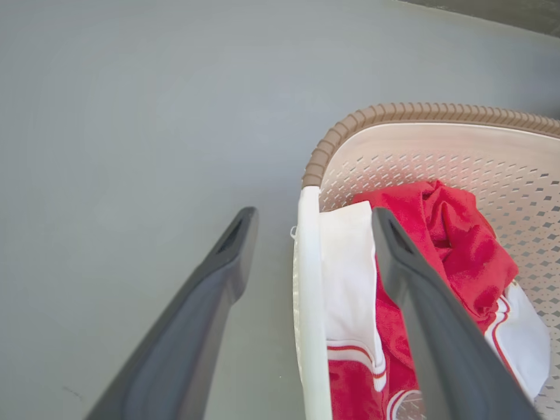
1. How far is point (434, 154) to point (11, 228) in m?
0.319
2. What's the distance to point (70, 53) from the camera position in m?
0.270
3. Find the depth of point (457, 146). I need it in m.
0.185
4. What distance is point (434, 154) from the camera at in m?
0.189
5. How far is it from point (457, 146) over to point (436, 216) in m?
0.053
